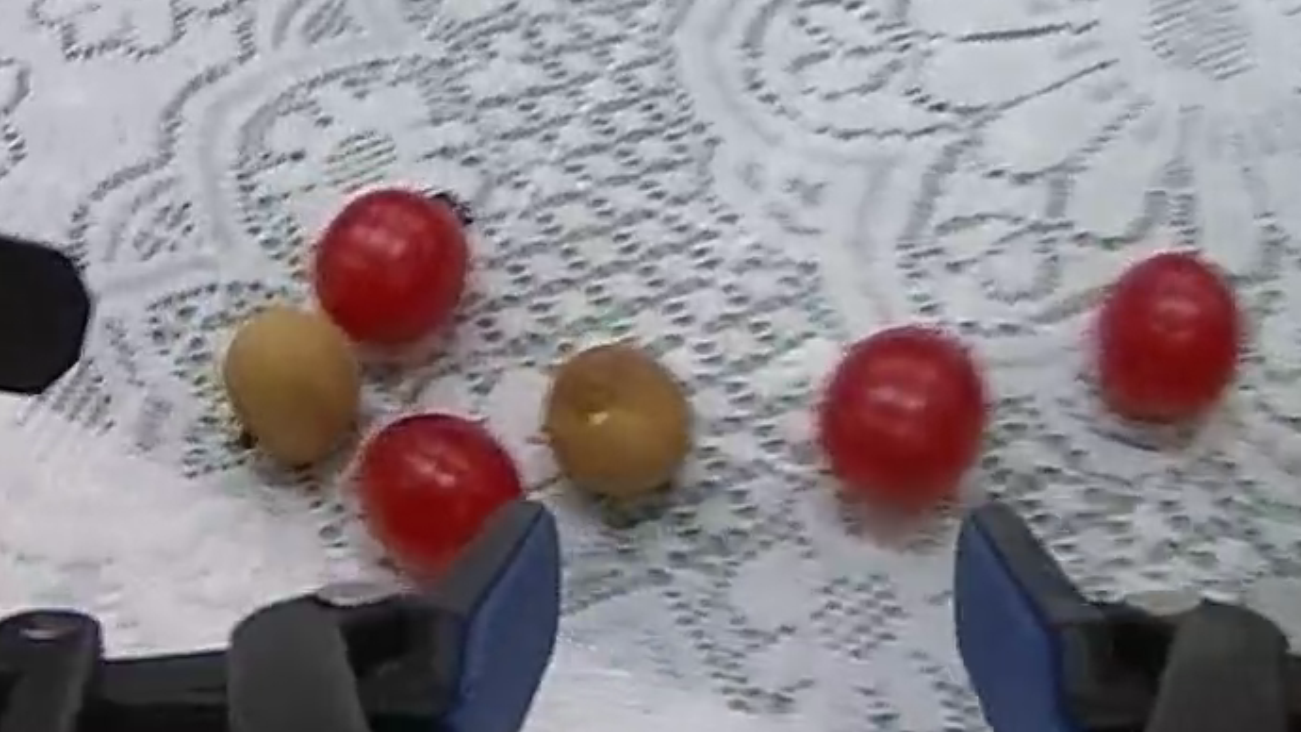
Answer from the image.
* **the red cherry tomato at pixel [902, 408]_width:** 2.9 centimeters
